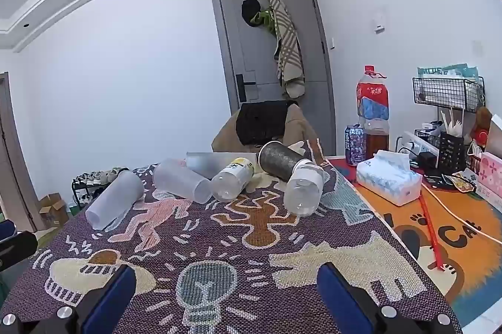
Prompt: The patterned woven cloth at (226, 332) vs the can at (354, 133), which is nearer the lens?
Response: The patterned woven cloth is nearer the lens.

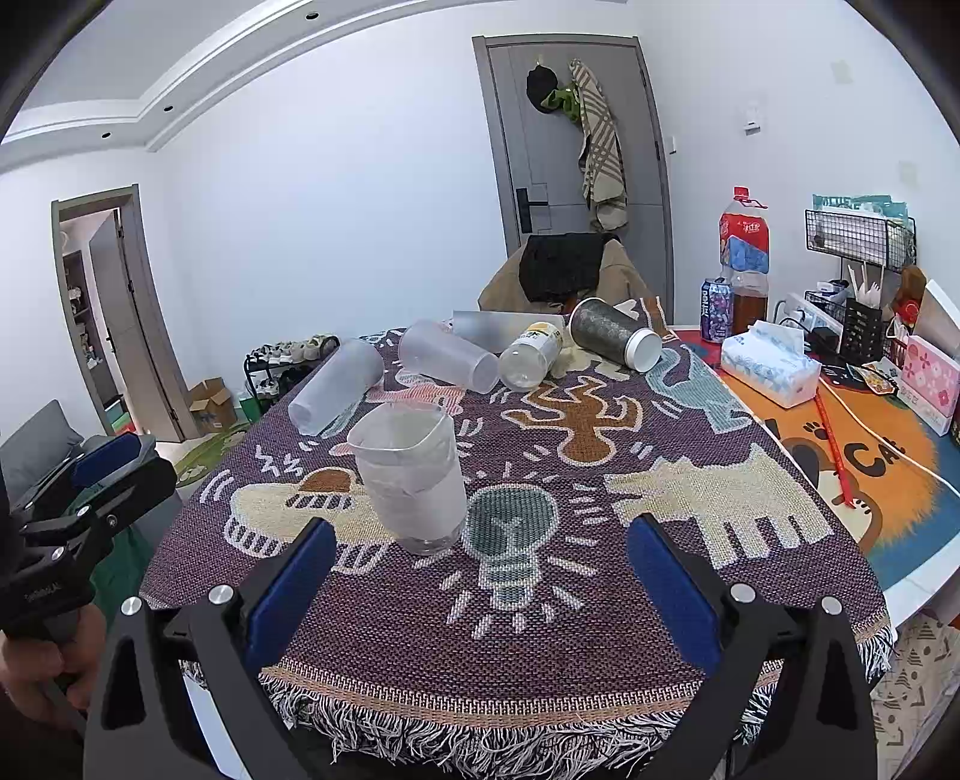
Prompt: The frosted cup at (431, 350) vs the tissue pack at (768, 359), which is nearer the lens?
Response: The tissue pack is nearer the lens.

